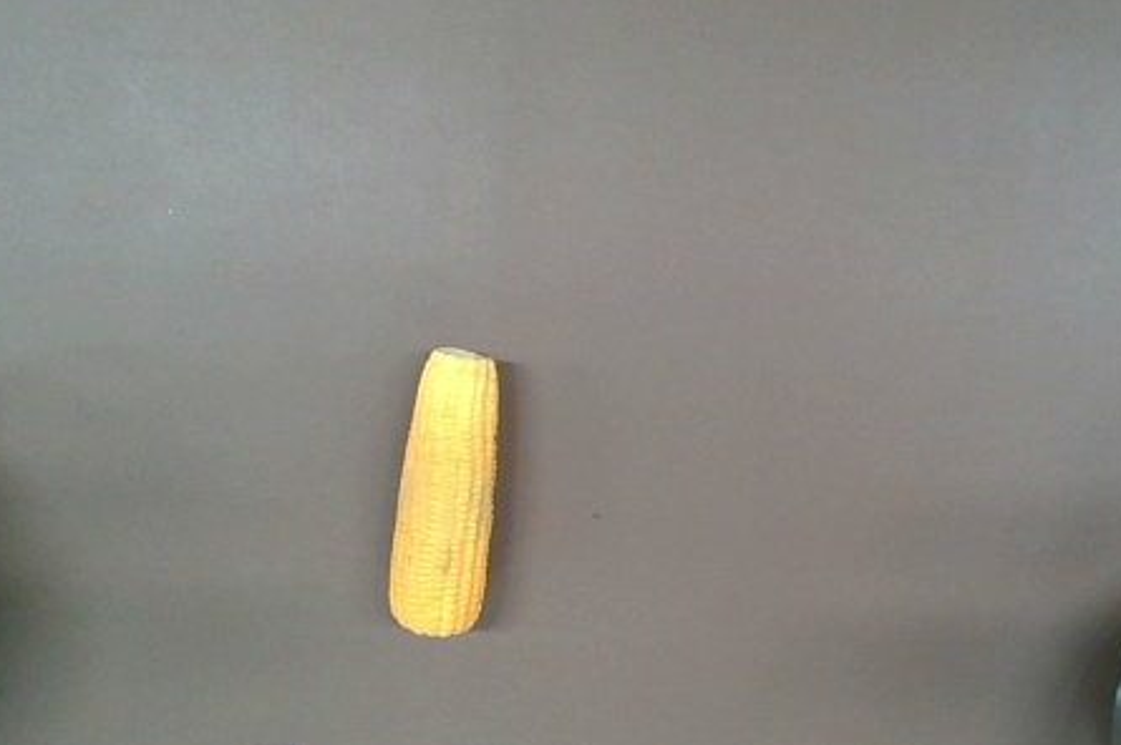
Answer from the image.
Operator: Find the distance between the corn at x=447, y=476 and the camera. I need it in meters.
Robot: It's about 0.507 meters away.
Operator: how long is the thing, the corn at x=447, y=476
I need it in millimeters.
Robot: About 153 millimeters.
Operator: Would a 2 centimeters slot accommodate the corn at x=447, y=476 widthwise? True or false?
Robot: false
